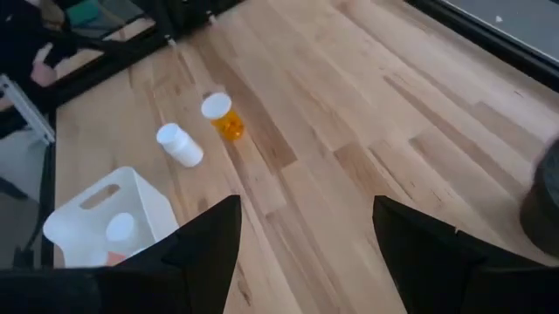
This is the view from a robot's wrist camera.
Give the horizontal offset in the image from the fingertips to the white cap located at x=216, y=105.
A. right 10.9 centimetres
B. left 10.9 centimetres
B.
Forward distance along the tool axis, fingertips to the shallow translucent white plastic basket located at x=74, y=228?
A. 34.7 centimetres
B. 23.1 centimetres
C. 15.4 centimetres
B.
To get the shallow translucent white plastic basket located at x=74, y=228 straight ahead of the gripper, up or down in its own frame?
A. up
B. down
B.
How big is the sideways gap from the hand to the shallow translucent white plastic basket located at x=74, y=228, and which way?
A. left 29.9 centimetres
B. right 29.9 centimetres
A.
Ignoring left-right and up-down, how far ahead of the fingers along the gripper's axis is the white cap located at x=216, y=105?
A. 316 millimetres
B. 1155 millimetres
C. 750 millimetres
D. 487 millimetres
A.
